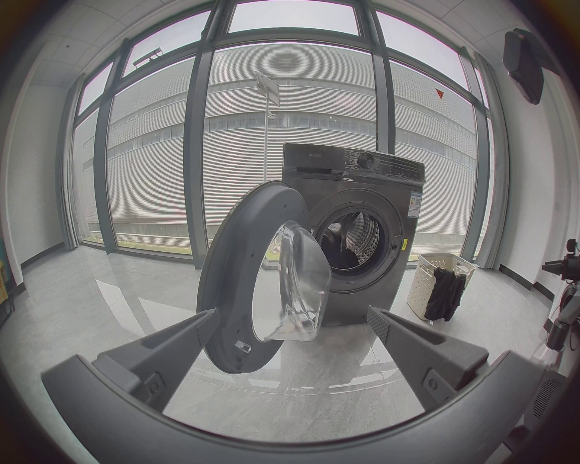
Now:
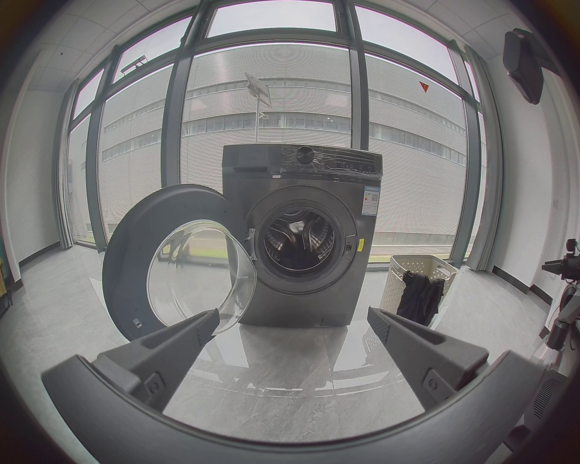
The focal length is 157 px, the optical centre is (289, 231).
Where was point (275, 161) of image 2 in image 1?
[338, 164]
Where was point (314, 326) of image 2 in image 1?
[355, 322]
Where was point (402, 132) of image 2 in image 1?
[421, 137]
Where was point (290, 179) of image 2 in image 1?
[351, 183]
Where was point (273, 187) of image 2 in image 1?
[336, 189]
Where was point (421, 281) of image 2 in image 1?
[450, 276]
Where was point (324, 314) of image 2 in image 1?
[366, 310]
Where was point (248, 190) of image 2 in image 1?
[310, 191]
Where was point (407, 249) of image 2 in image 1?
[424, 248]
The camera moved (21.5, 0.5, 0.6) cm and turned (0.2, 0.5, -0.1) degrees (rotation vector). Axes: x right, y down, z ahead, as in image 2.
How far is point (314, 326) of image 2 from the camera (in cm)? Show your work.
In image 1: (355, 322)
Lens distortion: too large to triangulate
Depth by eye ~ 72.6 cm
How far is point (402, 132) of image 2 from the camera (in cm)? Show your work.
In image 1: (421, 137)
Lens distortion: too large to triangulate
Depth by eye ~ 100.4 cm
